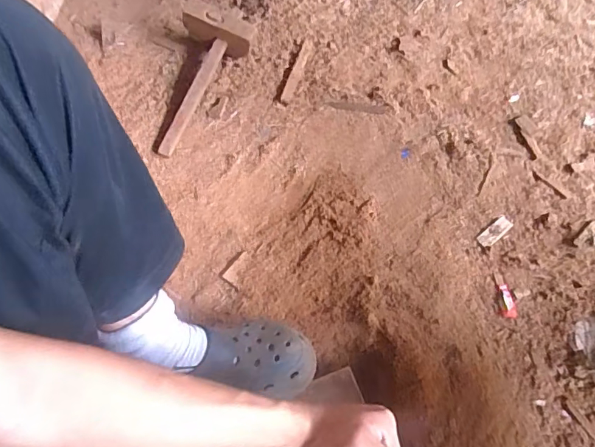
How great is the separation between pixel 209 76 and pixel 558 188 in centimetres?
62.0

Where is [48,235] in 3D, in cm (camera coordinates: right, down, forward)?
(-17.3, 0.9, 32.2)

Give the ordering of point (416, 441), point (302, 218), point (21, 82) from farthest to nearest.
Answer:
point (302, 218) > point (416, 441) > point (21, 82)

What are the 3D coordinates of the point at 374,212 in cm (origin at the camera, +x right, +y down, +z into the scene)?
(12.0, -1.8, 72.5)

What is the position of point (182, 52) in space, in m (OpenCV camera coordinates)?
(-0.217, -0.324, 0.878)

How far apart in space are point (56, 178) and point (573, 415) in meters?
0.657

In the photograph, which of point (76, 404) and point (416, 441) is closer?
point (76, 404)

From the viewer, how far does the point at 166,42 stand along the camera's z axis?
900 millimetres

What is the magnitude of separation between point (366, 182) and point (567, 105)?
39.8cm

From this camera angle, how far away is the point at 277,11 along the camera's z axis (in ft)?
2.978

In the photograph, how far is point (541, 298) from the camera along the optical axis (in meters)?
0.664

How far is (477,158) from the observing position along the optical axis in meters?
0.774

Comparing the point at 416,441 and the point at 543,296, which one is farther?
the point at 543,296

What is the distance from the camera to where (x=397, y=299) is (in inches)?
25.56

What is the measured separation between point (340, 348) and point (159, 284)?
272 mm

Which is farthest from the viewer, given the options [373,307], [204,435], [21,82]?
[373,307]

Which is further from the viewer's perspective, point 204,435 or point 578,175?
point 578,175

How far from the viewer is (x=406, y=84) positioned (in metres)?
0.833

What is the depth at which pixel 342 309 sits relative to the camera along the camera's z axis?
0.654 metres

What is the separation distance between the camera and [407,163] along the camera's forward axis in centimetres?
77.8

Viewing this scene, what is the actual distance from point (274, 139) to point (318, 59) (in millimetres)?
192

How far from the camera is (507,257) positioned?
0.696m

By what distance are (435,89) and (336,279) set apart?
1.362 ft
